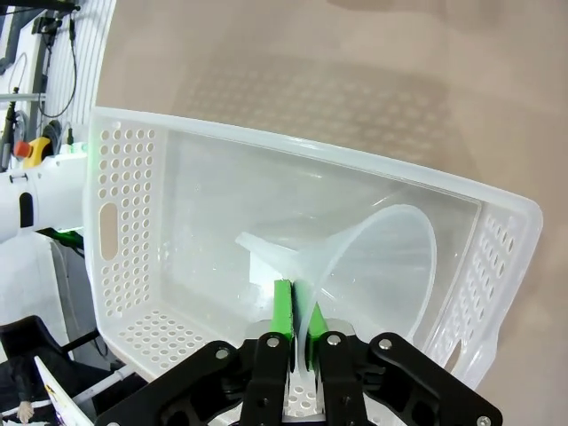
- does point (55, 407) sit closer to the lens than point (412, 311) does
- Nope
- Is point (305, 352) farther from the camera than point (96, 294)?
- Nope
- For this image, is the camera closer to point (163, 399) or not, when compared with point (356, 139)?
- Yep
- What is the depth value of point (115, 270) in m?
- 0.267 m
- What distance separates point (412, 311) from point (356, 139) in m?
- 0.120 m
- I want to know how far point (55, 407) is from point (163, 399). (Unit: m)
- 1.928 m
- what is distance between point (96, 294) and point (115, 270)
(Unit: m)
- 0.030 m
